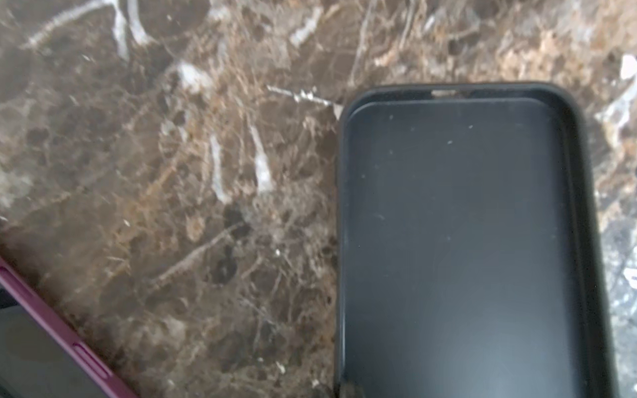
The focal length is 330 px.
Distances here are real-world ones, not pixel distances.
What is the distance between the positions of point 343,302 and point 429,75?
7.8 centimetres

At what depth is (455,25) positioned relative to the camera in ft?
0.377

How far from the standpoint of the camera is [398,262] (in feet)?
0.352

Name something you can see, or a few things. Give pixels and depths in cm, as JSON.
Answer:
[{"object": "purple-edged phone", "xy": [17, 380], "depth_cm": 12.5}, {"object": "black phone case", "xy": [466, 277], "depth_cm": 10.4}]

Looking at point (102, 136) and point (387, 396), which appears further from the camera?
point (102, 136)

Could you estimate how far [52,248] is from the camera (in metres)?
0.136

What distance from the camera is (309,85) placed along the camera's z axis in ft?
0.403

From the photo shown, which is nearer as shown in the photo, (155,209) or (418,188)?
(418,188)

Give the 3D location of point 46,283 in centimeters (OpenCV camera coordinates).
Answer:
(-10.6, 3.2, 13.6)

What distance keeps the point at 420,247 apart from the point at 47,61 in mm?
162

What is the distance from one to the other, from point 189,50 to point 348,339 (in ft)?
0.378

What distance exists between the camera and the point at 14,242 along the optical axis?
0.140 m

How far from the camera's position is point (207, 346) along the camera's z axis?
12.1 cm

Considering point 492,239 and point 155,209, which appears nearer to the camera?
point 492,239

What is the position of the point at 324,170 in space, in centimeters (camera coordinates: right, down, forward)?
(0.2, -0.9, 11.9)

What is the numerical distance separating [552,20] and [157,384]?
182mm

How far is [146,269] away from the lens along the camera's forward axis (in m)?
0.128

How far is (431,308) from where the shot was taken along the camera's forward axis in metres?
0.104
